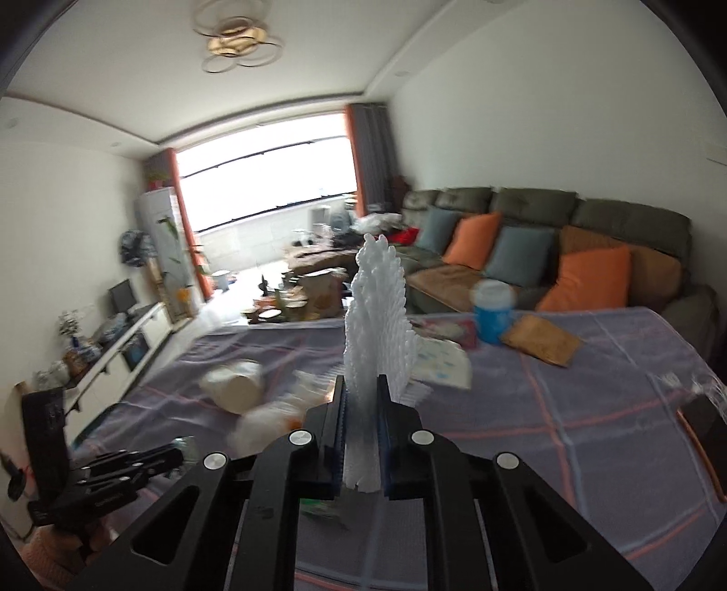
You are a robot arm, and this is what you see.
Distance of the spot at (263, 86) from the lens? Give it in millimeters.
2085 mm.
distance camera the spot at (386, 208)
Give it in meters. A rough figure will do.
3.48 m.
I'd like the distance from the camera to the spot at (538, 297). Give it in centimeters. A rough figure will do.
112 cm.
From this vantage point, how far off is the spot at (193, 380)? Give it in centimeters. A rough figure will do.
38 cm.
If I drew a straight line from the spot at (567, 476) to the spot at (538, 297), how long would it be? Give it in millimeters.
1190 mm.
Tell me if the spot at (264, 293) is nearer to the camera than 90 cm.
No.
